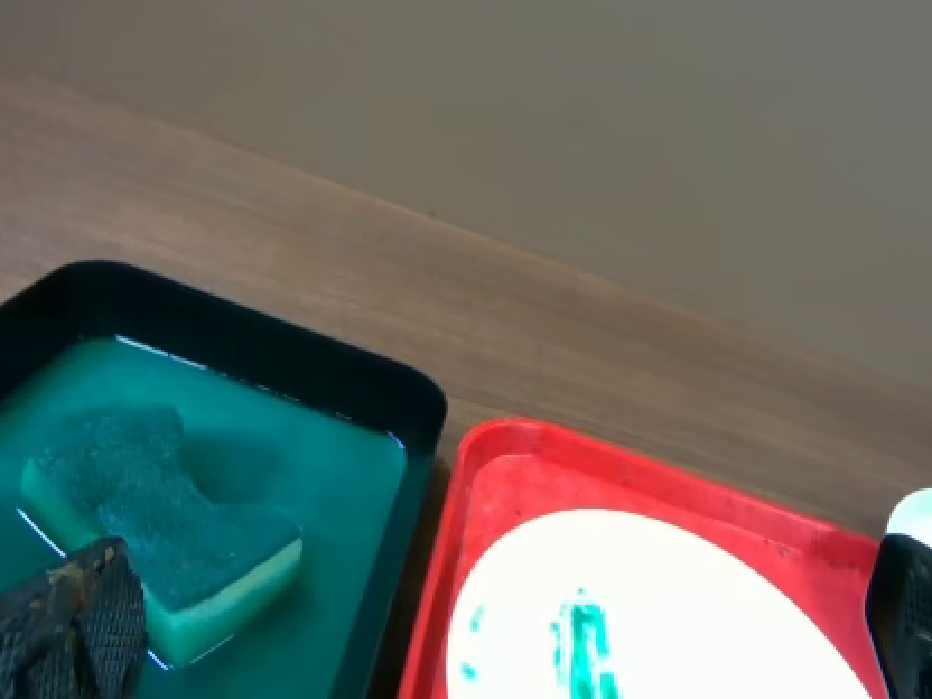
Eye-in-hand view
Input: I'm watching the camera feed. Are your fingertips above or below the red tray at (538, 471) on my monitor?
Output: below
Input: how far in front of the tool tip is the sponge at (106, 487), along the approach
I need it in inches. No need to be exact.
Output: 5 inches
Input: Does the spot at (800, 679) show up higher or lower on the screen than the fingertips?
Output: lower
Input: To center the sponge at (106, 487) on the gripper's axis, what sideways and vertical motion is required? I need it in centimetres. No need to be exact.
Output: 14 centimetres left; 9 centimetres down
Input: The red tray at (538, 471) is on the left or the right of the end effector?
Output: right
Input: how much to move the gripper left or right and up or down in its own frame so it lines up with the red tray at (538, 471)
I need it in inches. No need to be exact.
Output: 1 inch right and 7 inches down
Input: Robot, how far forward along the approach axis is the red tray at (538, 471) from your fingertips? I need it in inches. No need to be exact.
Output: 9 inches
